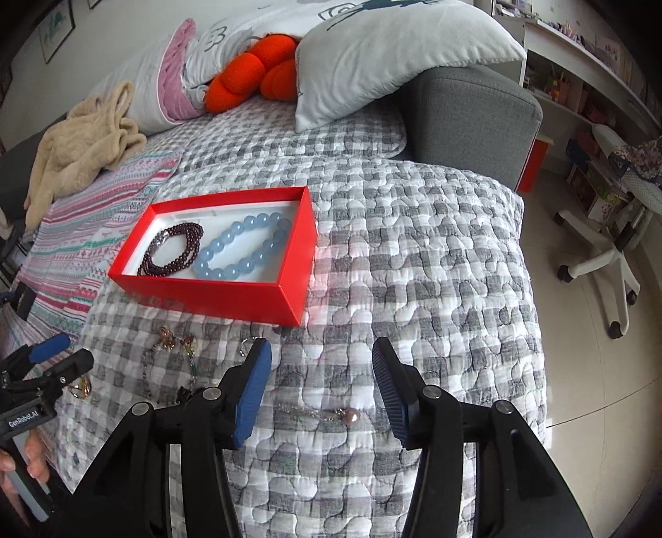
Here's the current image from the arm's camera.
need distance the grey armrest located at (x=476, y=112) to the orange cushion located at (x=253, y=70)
Taking depth into account, the grey armrest located at (x=476, y=112) and the orange cushion located at (x=253, y=70) are 573 millimetres apart.
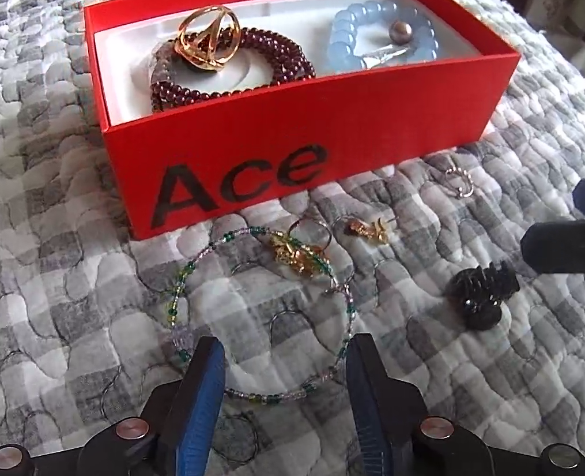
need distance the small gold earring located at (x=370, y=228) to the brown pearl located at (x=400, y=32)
Taking depth into account, the small gold earring located at (x=370, y=228) and the brown pearl located at (x=400, y=32) are 100 millimetres apart.
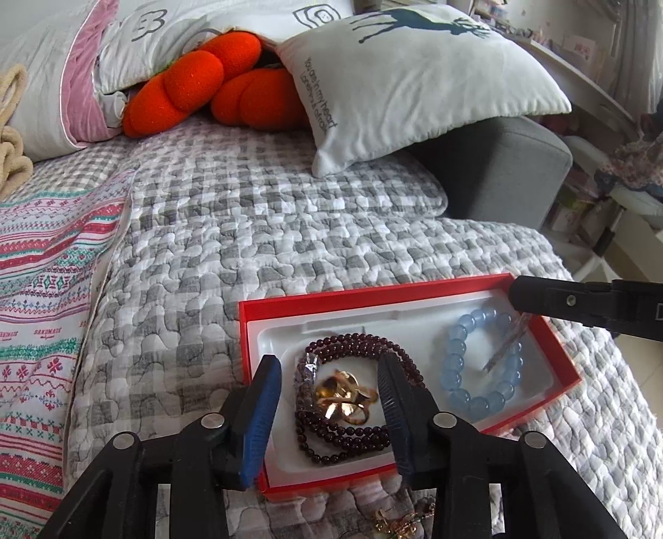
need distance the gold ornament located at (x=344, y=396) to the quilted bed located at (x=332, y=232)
Taking depth into account, the gold ornament located at (x=344, y=396) and the quilted bed located at (x=332, y=232) are 183 millimetres apart.
